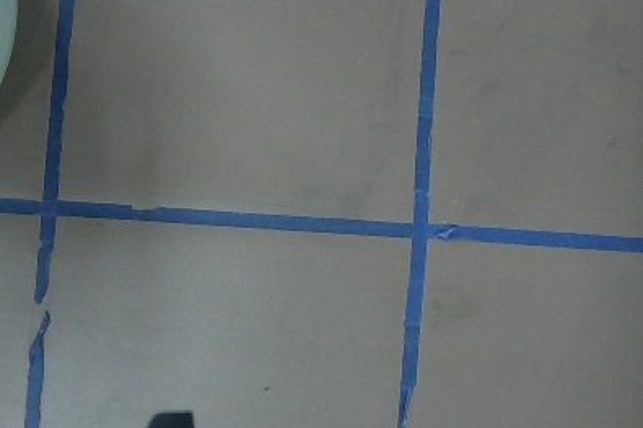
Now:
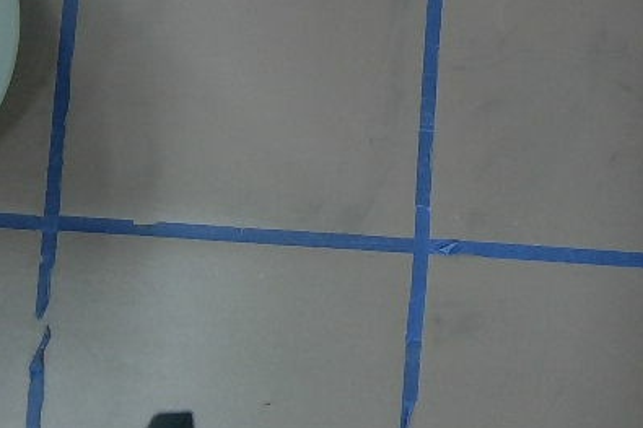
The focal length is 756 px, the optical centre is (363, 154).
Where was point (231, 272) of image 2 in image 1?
[230, 257]
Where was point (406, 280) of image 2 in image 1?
[404, 265]
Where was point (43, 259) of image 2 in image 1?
[42, 244]
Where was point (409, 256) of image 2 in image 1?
[408, 241]
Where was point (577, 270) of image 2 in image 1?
[575, 255]
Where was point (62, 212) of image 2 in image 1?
[61, 197]
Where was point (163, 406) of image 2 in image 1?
[162, 393]
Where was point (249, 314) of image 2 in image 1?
[248, 299]
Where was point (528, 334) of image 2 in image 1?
[526, 319]
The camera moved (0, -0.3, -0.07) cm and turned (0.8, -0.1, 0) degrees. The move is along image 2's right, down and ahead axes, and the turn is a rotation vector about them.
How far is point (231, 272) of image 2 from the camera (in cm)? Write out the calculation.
Same point in image 1: (230, 257)
Lens distortion: small
Without the rotation = (230, 257) rotated by (-0.8, 0.1, 0) degrees = (231, 268)
Shift in y = 268 - 272 = -4 px, too small to triangulate
Depth by eye: about 49.5 cm
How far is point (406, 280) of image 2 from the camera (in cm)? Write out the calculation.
Same point in image 1: (404, 265)
Lens distortion: small
Without the rotation = (404, 265) rotated by (-0.8, 0.1, 0) degrees = (405, 276)
Shift in y = 276 - 280 = -4 px, too small to triangulate
Depth by eye: about 49.5 cm
